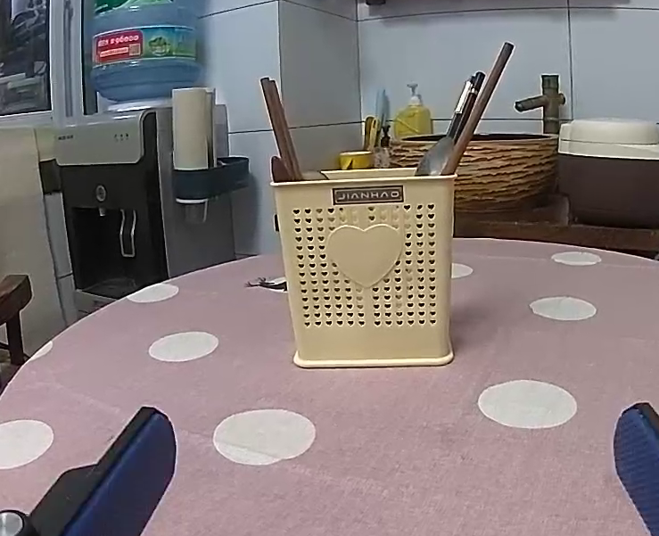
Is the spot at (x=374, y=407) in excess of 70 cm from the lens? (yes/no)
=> no
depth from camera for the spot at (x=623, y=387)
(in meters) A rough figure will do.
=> 0.36 m
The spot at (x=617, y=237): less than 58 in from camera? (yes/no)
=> yes
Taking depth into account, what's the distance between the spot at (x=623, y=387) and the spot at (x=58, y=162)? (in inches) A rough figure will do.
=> 48 in
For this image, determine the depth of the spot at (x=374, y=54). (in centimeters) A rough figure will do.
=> 146 cm
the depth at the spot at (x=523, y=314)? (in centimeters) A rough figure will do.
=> 53 cm
